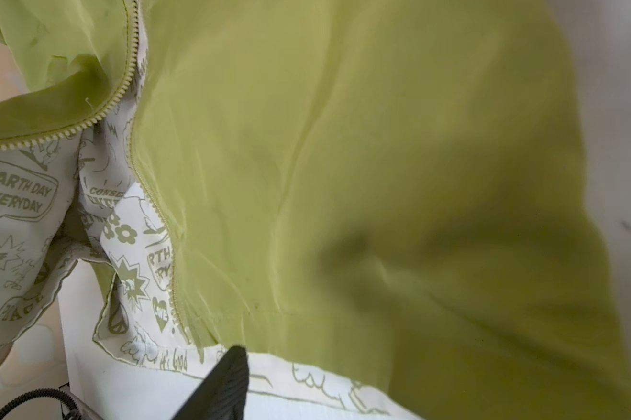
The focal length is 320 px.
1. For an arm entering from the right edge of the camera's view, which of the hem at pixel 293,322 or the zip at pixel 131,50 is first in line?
the hem
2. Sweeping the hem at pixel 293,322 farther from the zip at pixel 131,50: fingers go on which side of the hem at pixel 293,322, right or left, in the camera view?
left
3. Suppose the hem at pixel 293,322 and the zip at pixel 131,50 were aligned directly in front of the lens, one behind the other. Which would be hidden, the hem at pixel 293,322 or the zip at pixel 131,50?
the zip
